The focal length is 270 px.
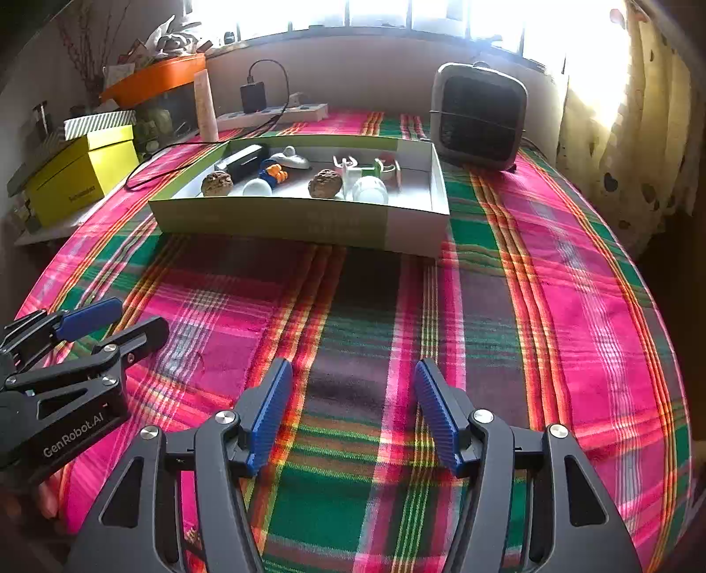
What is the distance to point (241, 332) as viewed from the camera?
0.457 ft

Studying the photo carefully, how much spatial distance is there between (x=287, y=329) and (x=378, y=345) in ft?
0.159

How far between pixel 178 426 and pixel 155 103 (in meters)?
0.665

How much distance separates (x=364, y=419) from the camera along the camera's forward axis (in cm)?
11.0

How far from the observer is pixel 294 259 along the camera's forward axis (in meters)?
0.176

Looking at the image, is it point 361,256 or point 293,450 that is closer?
point 293,450

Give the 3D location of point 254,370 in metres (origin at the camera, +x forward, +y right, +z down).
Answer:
(0.125, -0.047, 0.037)

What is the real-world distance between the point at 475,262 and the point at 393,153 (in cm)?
15.5

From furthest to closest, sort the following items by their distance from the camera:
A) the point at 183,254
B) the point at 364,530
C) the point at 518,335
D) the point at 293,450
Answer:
the point at 183,254, the point at 518,335, the point at 293,450, the point at 364,530

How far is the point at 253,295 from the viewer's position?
0.513 feet

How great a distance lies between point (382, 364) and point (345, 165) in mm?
156

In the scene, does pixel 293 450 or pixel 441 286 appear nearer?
pixel 293 450

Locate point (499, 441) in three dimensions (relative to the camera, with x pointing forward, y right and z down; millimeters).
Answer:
(61, 42, 41)

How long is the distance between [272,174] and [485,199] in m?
0.208

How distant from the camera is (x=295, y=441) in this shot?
0.339 ft

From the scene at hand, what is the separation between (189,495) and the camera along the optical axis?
0.081m

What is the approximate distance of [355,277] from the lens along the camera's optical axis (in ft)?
0.540

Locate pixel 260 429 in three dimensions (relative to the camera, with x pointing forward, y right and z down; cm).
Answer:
(7.2, -2.7, 4.0)

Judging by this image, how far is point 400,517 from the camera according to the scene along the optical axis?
81 mm

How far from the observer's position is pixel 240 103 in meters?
0.521

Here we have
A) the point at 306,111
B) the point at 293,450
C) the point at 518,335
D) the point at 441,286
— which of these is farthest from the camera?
the point at 306,111

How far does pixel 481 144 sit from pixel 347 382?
1.004 feet

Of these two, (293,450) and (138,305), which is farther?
(138,305)
